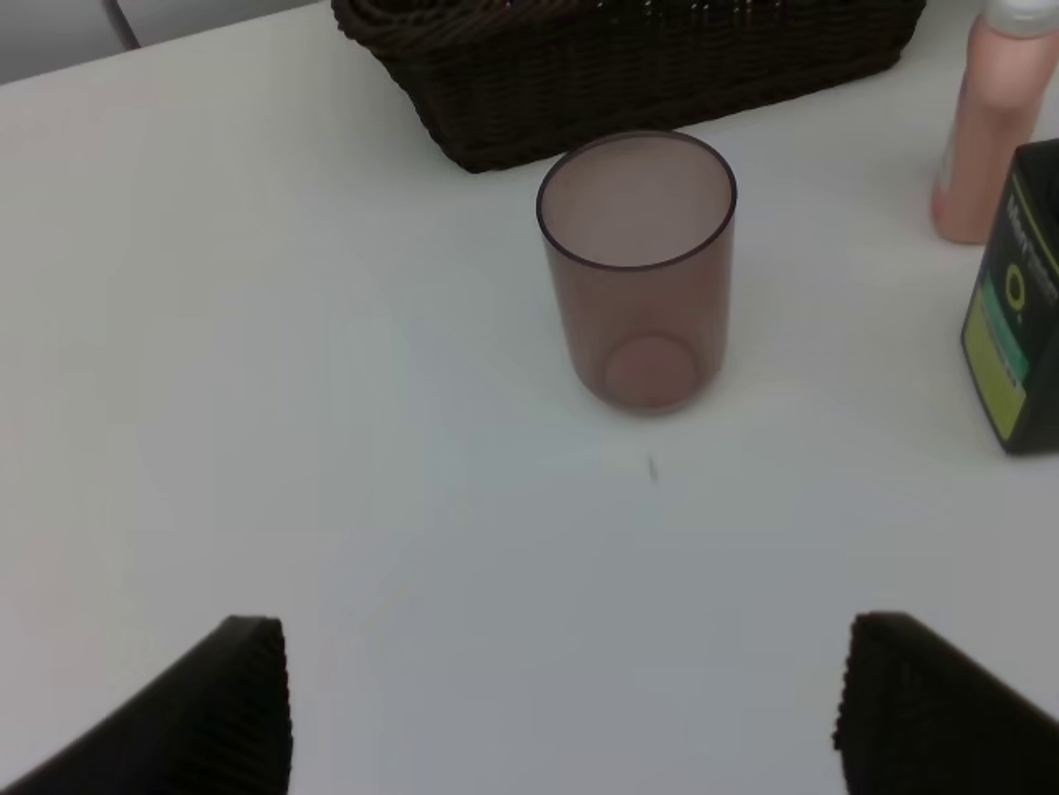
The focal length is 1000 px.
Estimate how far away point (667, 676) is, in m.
0.343
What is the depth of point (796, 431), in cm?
39.3
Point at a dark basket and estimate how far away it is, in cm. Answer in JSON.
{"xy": [629, 68], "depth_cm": 45.7}
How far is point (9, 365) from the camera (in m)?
0.458
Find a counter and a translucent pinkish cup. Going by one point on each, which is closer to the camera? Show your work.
Counter: at (300, 381), depth ≈ 43.5 cm
Translucent pinkish cup: at (637, 274), depth ≈ 32.4 cm
Comparison: 32.4 < 43.5
Closer: translucent pinkish cup
